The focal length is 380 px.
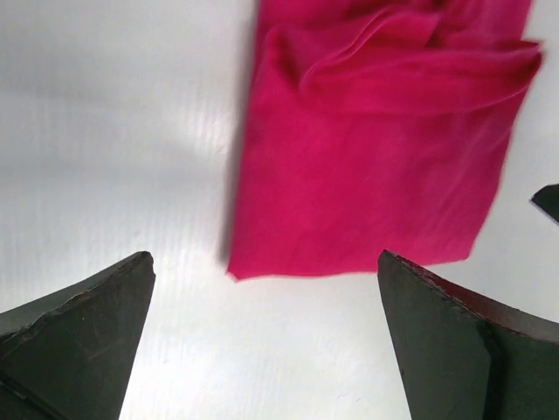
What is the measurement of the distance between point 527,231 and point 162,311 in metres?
0.374

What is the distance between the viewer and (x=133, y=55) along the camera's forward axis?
0.192m

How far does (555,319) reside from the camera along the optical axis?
490mm

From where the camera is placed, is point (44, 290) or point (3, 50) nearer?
point (3, 50)

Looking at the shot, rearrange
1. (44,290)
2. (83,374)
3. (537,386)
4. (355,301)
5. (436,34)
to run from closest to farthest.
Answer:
(537,386) → (83,374) → (44,290) → (436,34) → (355,301)

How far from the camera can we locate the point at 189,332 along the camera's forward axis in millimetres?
251

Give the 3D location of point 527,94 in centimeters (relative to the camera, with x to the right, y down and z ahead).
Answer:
(21.8, -10.2, 33.5)

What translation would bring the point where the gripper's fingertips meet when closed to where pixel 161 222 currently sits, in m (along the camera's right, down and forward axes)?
(-0.065, -0.012, 0.072)

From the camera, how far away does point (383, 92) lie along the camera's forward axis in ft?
0.810

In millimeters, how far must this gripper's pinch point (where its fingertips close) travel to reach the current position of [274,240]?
99

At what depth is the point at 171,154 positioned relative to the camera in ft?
0.701

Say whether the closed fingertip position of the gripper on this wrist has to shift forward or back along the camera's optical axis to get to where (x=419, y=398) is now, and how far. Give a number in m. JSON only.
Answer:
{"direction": "back", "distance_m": 0.041}

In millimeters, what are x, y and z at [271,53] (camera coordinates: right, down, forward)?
(-5, -85, 207)

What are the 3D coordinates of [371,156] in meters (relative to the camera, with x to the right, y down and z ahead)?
(0.063, -0.037, 0.262)

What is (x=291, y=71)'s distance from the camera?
215mm

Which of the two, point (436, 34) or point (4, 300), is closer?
point (4, 300)

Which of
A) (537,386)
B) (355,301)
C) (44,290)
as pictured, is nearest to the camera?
(537,386)

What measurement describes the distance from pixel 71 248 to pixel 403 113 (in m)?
0.224

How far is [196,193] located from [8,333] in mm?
161

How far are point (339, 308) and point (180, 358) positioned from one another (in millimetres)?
130

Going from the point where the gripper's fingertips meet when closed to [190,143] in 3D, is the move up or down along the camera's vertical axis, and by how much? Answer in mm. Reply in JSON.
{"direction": "up", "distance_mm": 58}

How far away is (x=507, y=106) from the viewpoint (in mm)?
301

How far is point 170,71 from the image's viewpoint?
202mm

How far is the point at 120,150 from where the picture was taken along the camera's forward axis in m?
0.202

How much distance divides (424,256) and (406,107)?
0.129 metres

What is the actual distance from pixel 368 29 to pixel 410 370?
185 millimetres

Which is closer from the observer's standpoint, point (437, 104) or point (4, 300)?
point (4, 300)
